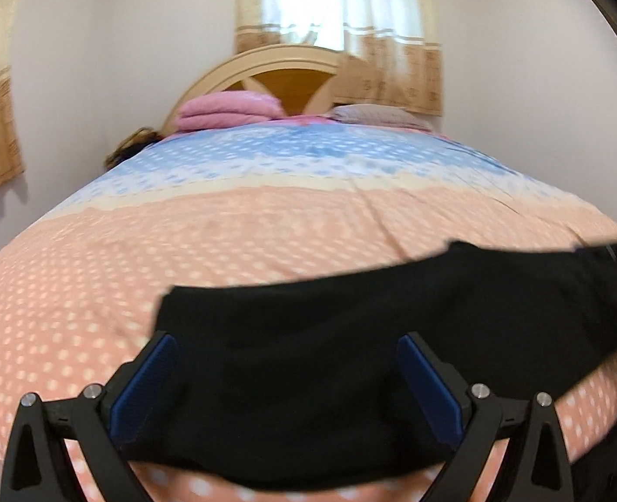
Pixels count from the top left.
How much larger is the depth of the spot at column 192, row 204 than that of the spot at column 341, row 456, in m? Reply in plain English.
The spot at column 192, row 204 sits deeper in the scene than the spot at column 341, row 456, by 0.26 m.

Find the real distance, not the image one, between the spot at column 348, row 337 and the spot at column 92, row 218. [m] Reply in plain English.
A string stretched from the spot at column 348, row 337 to the spot at column 92, row 218 would measure 0.44 m.

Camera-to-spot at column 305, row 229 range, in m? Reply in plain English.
The spot at column 305, row 229 lies at roughly 0.31 m from the camera.

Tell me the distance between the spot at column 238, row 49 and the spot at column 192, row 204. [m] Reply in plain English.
Between the spot at column 238, row 49 and the spot at column 192, row 204, the distance is 1.67 m.

